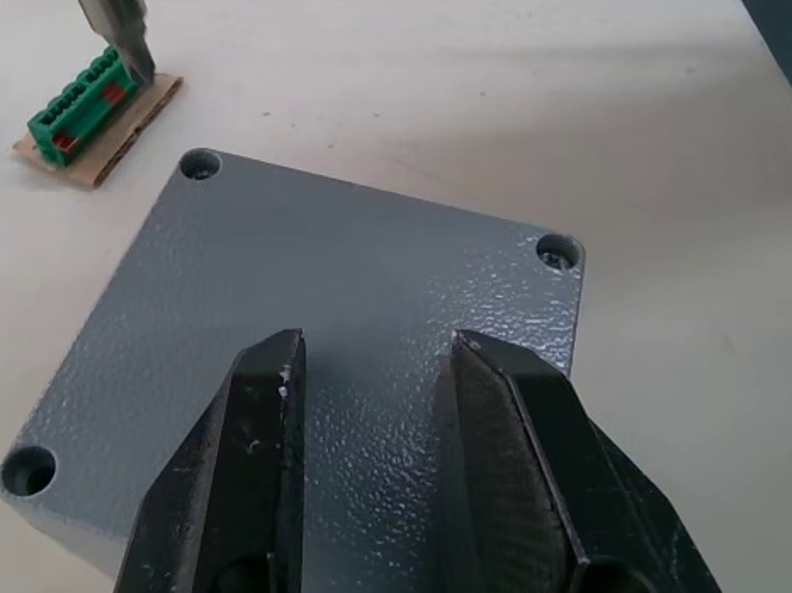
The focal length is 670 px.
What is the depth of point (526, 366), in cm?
8.2
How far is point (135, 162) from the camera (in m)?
0.196
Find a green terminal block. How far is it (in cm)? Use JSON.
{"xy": [89, 97], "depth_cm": 18.8}
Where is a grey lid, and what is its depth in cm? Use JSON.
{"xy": [332, 371], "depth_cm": 10.6}
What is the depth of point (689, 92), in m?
0.213
